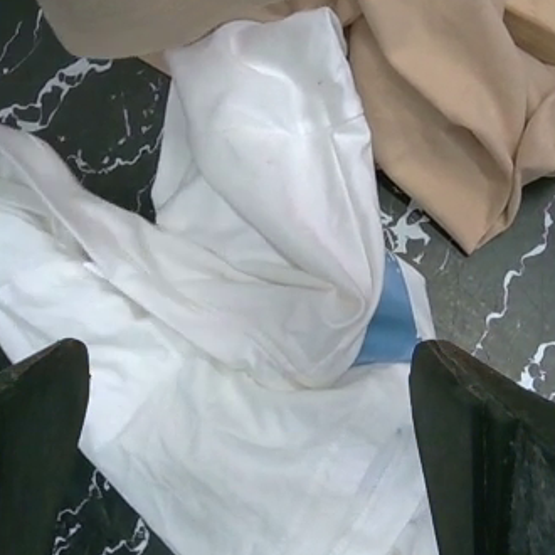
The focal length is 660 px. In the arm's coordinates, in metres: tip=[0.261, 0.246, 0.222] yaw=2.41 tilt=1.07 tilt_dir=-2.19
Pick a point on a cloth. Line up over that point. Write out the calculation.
Cloth: pixel (263, 451)
Going straight down, the gripper lands at: (319, 371)
Gap right in the image ≈ -0.024 m
Gap up in the image ≈ -0.033 m
Image right, in the arm's axes = (cos(yaw), sin(yaw)) = (cos(2.41), sin(2.41)) = (-0.744, 0.668)
Image up, in the arm's axes = (-sin(yaw), cos(yaw)) = (-0.668, -0.744)
Move = gap right × image right + gap up × image up = -0.024 × (-0.744, 0.668) + (-0.033) × (-0.668, -0.744) = (0.040, 0.009) m
Goal = tip + move = (0.261, 0.246) + (0.040, 0.009) = (0.301, 0.255) m
Length of the move = √(0.040² + 0.009²) = 0.041 m
Lined up already (within 0.02 m)? 0.041 ≥ 0.02, so no
